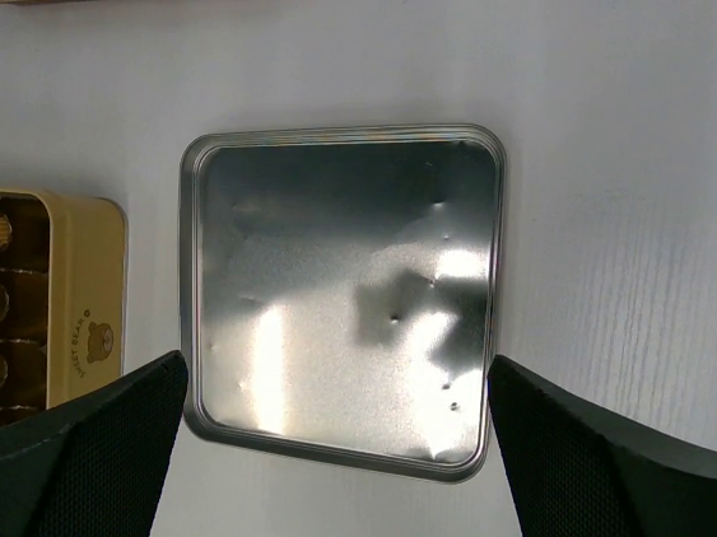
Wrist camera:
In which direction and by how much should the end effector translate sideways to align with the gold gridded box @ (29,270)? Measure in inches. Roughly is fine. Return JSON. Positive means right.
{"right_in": -7}
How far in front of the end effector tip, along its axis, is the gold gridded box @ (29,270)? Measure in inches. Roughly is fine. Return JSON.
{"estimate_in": 5}
